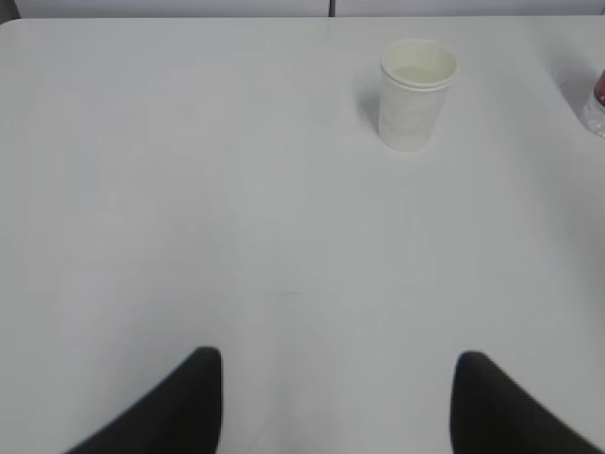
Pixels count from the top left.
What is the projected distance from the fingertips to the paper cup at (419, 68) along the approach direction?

Approximately 16.8 in.

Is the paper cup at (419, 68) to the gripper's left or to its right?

Right.

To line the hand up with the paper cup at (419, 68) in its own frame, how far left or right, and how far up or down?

Right by 3.1 in; up by 1.7 in.

